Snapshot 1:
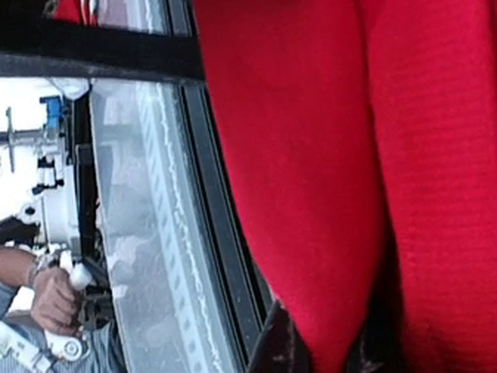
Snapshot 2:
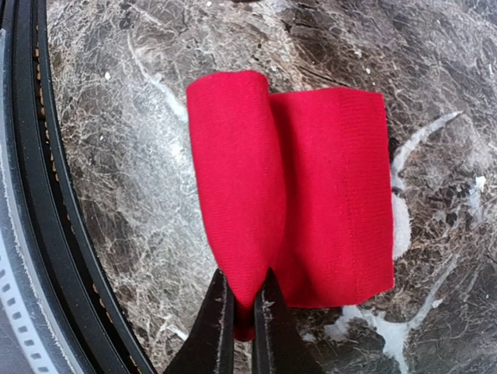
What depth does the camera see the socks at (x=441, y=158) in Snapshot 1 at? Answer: 62 mm
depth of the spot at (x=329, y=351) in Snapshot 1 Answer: 72 mm
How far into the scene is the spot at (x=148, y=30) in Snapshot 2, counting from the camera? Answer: 116 mm
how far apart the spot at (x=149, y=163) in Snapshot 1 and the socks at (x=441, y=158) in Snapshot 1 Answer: 238 mm
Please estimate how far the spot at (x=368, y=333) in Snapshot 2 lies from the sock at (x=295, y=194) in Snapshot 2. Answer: 67 mm
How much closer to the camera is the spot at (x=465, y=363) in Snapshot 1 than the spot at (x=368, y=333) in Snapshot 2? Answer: 28 mm
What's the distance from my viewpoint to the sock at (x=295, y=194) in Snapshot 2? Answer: 92 mm
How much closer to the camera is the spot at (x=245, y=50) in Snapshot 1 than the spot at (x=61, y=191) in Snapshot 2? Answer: 47 mm
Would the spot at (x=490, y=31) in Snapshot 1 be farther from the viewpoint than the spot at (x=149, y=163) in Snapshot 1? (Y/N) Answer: N
